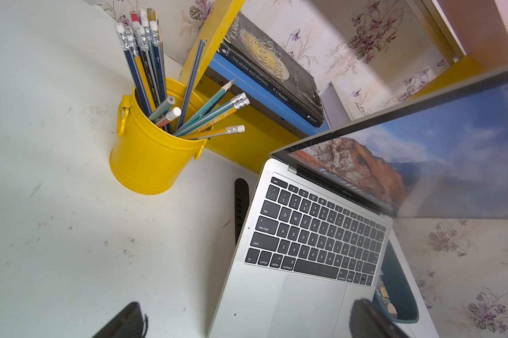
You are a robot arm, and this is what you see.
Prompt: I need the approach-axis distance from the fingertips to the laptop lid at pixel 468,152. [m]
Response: About 0.098 metres, forward only.

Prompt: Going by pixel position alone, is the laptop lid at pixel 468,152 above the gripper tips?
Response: Yes.

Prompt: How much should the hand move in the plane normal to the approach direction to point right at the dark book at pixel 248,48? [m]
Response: To center the dark book at pixel 248,48 on the tool axis, the gripper moves 0.003 metres left and 0.095 metres up.

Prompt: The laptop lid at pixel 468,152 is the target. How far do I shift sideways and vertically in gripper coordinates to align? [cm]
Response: Aligning the claw with the laptop lid at pixel 468,152 in the gripper's own frame takes 15.9 centimetres right and 2.8 centimetres up.

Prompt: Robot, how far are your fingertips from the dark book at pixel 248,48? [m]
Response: It's 0.367 metres.

